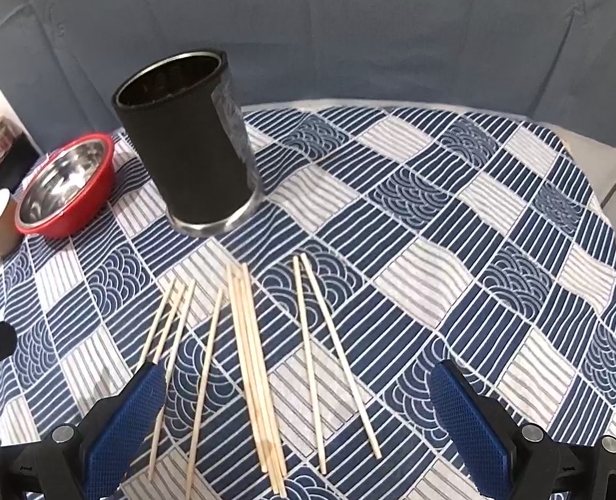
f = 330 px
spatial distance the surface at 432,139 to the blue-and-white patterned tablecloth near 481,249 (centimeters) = 17.7
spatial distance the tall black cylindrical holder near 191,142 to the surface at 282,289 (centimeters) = 15.2
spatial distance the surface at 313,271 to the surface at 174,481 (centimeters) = 22.7
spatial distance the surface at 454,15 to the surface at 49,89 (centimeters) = 63.8
